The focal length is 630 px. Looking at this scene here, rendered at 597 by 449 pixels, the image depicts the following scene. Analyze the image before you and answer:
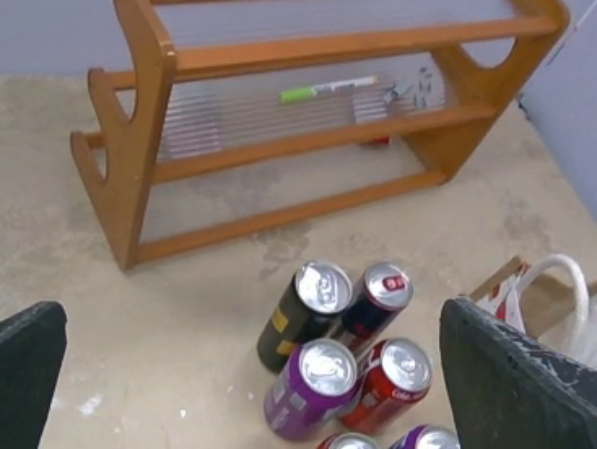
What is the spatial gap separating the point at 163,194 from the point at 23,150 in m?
0.171

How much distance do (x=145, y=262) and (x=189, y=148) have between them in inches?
5.87

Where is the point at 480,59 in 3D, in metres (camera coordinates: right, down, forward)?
(0.307, -0.279, 1.065)

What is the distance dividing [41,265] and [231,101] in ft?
0.869

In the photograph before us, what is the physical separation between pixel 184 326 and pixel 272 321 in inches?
4.13

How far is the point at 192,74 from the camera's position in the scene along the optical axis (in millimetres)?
476

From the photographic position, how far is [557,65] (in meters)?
1.106

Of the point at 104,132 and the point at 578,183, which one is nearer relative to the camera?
the point at 104,132

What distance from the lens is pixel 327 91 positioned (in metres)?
0.719

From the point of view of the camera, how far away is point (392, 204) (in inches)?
34.52

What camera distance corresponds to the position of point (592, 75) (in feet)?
3.410

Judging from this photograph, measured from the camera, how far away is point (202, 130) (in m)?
0.641

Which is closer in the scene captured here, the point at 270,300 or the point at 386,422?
the point at 386,422

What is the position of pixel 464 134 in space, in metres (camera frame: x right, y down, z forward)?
(0.226, -0.123, 0.865)

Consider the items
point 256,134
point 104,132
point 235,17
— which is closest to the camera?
point 104,132

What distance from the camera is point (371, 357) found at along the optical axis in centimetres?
60.0

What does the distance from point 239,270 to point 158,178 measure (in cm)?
20.0

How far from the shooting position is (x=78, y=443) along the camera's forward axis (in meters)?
0.570

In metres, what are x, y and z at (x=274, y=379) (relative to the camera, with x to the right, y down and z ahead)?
(-0.026, 0.163, 0.668)

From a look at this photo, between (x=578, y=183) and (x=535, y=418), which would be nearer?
(x=535, y=418)

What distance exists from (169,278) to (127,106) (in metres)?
0.192

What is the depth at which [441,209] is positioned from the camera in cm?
90.4

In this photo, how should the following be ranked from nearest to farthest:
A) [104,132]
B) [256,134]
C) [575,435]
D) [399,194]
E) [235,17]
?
[575,435] < [104,132] < [256,134] < [235,17] < [399,194]
